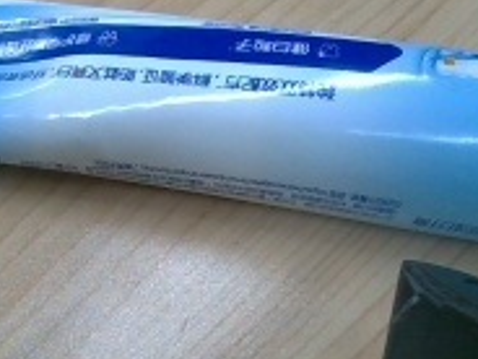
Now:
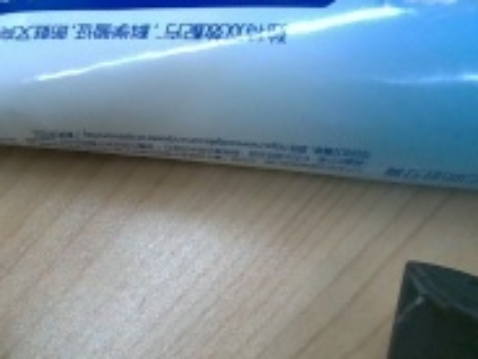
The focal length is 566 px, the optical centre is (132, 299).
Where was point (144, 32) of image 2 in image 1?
[205, 81]
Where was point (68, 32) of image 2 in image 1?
[136, 75]
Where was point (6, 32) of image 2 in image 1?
[78, 71]
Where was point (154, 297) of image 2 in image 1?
[195, 321]
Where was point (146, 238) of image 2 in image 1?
[189, 266]
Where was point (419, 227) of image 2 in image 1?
hidden
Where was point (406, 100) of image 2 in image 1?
[438, 158]
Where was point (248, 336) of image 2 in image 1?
out of view
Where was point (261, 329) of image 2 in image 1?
[293, 356]
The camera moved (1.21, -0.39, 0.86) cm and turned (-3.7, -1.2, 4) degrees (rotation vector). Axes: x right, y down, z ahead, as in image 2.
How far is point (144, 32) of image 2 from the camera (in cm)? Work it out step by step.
In image 1: (205, 81)
Lens distortion: small
Without the rotation = (205, 81) rotated by (3.7, 1.2, -4) degrees = (202, 32)
Disparity in x = 202 - 144 = 58 px
Pixels from centre = 202 - 132 = 70 px
Depth = (focal length × move right - pixels from centre × move ahead) / disparity = (566 × 1.21 - 70 × 0.86) / 58 = (684.86 - 60.2) / 58 = 624.66 / 58 = 10.8 cm
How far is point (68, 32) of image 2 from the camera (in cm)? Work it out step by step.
In image 1: (136, 75)
Lens distortion: small
Without the rotation = (136, 75) rotated by (3.7, 1.2, -4) degrees = (131, 31)
Disparity in x = 131 - 68 = 63 px
Pixels from centre = 131 - 132 = -1 px
Depth = (focal length × move right - pixels from centre × move ahead) / disparity = (566 × 1.21 - (-1) × 0.86) / 63 = (684.86 - (-0.86)) / 63 = 685.72 / 63 = 10.9 cm
